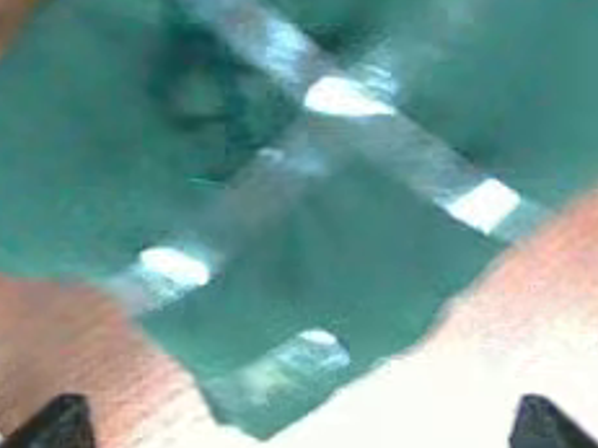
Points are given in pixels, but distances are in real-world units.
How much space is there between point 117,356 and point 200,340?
35 mm

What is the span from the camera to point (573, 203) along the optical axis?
225 mm

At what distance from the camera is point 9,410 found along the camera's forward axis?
263 mm

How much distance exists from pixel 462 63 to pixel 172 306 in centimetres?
10.1

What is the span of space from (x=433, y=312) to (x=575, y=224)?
0.148 ft

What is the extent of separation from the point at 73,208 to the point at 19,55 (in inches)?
1.73

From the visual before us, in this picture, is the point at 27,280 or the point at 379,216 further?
the point at 27,280

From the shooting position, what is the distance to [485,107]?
0.708 ft

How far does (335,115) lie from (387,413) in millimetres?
88

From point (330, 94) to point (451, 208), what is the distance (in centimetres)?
4.5

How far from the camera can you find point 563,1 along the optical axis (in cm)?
20.8

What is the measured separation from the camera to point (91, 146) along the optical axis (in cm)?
22.3

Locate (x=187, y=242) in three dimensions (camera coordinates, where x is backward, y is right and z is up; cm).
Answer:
(-22.6, -3.0, -0.4)

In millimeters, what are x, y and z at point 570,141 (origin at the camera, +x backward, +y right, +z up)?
(-219, 71, 22)

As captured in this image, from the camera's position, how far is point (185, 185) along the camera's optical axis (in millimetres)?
222

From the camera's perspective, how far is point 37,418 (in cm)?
8.6

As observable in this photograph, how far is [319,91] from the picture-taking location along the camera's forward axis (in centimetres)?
21.5

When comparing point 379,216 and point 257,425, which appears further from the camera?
point 257,425

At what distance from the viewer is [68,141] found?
0.224 m

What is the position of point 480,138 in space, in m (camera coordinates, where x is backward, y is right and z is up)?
(-0.218, 0.047, 0.023)
